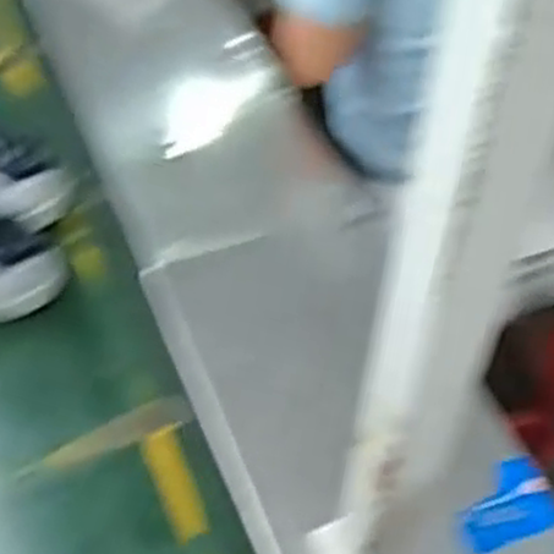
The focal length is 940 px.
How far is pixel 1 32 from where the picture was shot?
1359 millimetres

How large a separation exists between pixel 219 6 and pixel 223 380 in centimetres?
67.4

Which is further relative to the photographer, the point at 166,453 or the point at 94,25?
the point at 94,25

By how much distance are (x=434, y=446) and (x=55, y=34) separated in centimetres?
88.4

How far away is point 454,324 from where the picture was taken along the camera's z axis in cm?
42.6

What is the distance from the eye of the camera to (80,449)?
86.7 centimetres

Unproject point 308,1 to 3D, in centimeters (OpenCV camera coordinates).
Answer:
(3.6, -30.9, 104.1)

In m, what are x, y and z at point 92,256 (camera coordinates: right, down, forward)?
(-0.192, -0.022, 0.984)

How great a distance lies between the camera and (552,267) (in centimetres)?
123.6

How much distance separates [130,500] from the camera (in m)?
0.838

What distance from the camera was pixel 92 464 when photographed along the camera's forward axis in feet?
2.842

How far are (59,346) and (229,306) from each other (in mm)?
186

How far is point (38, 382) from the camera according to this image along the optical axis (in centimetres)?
92.1

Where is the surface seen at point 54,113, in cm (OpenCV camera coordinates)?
(-26.5, -19.6, 112.3)

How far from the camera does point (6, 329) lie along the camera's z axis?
0.927 m

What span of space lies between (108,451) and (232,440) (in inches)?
4.90

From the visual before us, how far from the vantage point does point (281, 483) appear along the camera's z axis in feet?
2.800

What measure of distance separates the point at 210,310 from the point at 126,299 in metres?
0.131

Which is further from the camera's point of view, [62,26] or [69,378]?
[62,26]

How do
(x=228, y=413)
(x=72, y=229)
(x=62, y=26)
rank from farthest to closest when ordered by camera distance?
1. (x=62, y=26)
2. (x=72, y=229)
3. (x=228, y=413)

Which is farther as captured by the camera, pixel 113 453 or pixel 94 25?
pixel 94 25

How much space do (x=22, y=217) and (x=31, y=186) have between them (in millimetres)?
31

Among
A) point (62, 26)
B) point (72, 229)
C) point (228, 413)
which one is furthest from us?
point (62, 26)
